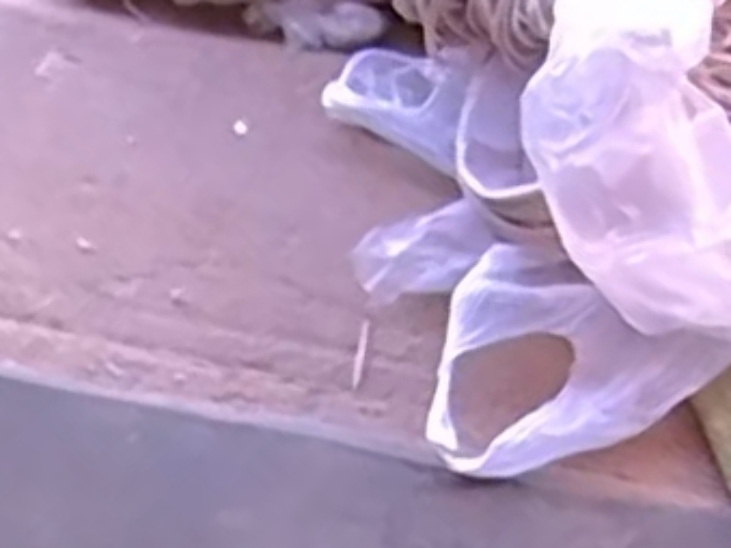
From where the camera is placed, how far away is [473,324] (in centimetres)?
104.3

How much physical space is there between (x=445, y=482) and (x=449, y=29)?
37.9 cm

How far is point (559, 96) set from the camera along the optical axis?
0.893 meters

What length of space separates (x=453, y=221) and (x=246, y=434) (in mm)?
241

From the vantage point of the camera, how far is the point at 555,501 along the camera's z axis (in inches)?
39.51

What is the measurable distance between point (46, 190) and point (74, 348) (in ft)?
0.544

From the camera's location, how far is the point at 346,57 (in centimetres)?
127.1

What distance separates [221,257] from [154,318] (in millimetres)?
76

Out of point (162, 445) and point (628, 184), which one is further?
point (162, 445)

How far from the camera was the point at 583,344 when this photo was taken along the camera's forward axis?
3.432 feet

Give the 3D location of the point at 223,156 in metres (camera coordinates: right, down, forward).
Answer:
(-0.127, -0.108, 1.242)

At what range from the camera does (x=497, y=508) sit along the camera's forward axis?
100.5 centimetres

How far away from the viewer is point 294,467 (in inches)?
41.33

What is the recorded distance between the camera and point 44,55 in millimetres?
1316

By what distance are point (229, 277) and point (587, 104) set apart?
390mm

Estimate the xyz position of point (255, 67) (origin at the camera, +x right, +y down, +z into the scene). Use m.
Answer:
(-0.100, -0.194, 1.266)

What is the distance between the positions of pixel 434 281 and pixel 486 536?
0.743 ft

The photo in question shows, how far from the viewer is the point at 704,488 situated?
98.8cm

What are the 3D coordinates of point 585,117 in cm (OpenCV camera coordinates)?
(15.7, -11.2, 92.6)
